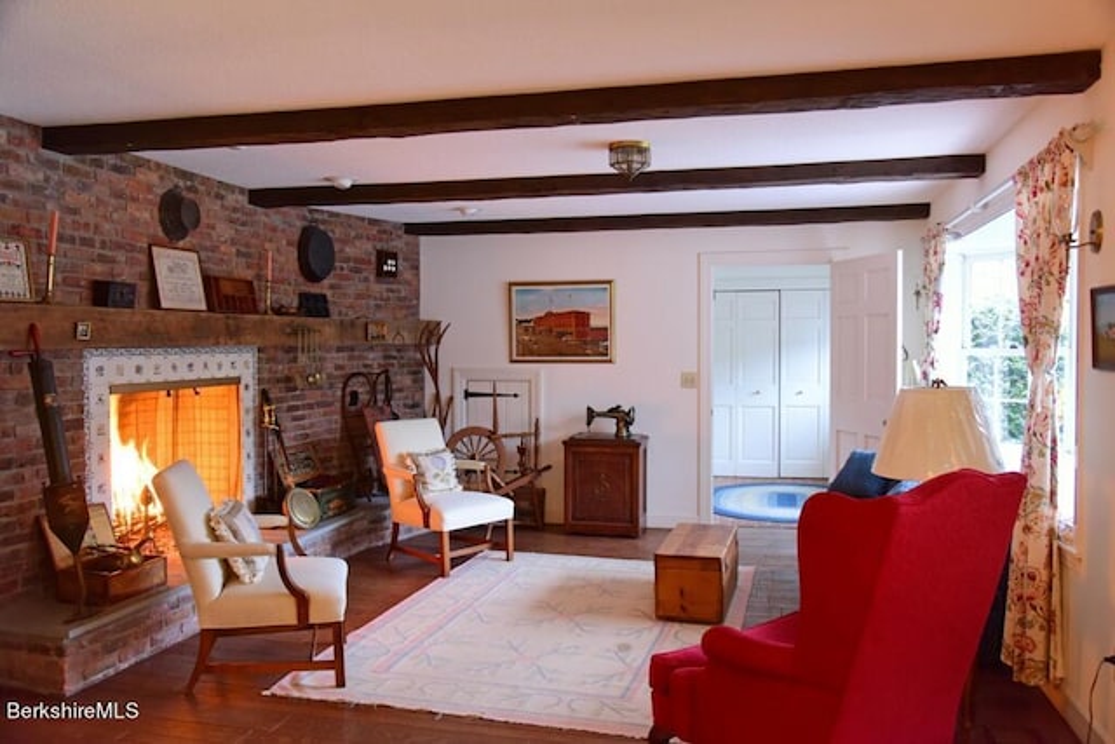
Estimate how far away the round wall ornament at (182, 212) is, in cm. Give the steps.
Edges: (176, 187), (176, 243)
Real span ≈ 30.6 cm
Apparent span = 243 - 187 = 56 px
Focal length ≈ 880 px
Distance from the camera = focal length · real span / apparent span = 880 · 30.6 / 56 = 480.9 cm
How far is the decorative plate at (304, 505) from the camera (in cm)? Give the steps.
Edges: (302, 487), (302, 529)
Real span ≈ 25.9 cm
Apparent span = 529 - 487 = 42 px
Distance from the camera = focal length · real span / apparent span = 880 · 25.9 / 42 = 542.7 cm
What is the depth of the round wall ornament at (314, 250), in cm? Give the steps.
Edges: (315, 224), (315, 283)
Real span ≈ 40.4 cm
Apparent span = 283 - 224 = 59 px
Distance from the camera = focal length · real span / apparent span = 880 · 40.4 / 59 = 602.6 cm
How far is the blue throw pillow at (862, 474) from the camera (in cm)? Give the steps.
Edges: (829, 484), (901, 484)
Real span ≈ 38.8 cm
Apparent span = 901 - 829 = 72 px
Distance from the camera = focal length · real span / apparent span = 880 · 38.8 / 72 = 474.2 cm
